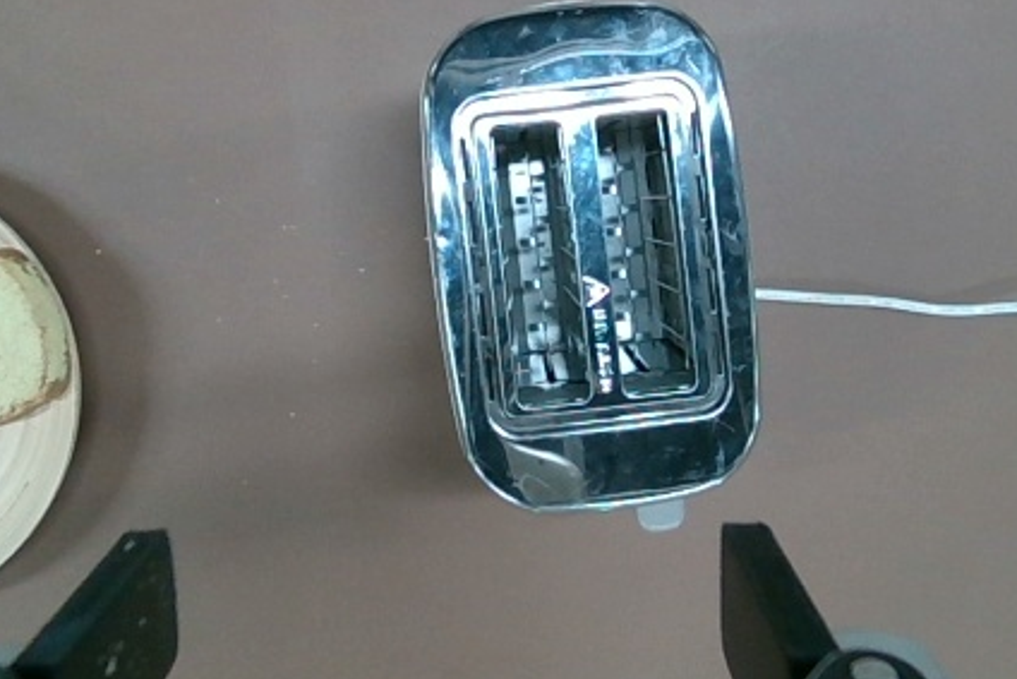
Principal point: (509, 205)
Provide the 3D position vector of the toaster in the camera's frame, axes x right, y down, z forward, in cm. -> (3.5, -2.5, 45.4)
